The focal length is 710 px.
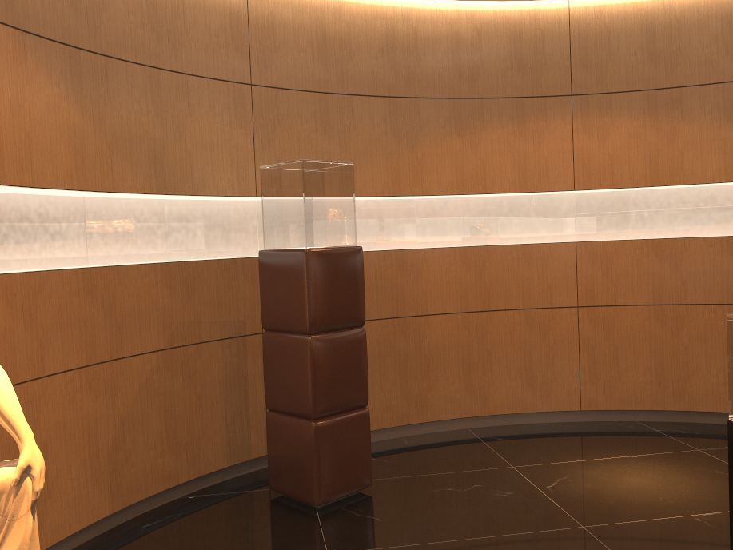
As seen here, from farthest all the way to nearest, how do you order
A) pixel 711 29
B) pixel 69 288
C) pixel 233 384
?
1. pixel 711 29
2. pixel 233 384
3. pixel 69 288

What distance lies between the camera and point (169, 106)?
423cm

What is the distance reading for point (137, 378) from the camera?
4019mm

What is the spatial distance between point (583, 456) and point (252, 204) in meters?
2.82

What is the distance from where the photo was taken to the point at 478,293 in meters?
5.58

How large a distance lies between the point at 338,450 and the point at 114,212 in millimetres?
1846

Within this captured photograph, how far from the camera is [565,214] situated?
18.4ft

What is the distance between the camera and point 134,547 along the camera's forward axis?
12.0ft

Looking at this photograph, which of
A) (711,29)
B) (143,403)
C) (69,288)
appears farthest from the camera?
(711,29)

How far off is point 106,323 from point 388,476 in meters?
2.03

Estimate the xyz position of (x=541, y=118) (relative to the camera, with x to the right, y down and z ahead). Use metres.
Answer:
(1.37, -1.23, 5.57)

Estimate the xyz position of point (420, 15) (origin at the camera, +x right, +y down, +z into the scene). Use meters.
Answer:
(0.41, -1.97, 5.37)

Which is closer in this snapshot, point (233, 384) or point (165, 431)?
point (165, 431)

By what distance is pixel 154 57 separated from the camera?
4.14m

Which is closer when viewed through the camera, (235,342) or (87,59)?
(87,59)

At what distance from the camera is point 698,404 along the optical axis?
5.52 metres

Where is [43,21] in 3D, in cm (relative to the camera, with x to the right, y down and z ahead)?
(-159, -125, 347)

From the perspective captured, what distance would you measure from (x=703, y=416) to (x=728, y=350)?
345 centimetres

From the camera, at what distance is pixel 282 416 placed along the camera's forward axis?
4200 mm

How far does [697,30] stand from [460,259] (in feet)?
8.11

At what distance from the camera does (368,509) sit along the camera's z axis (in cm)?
405

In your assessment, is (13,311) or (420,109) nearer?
(13,311)

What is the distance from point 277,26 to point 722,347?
13.3ft
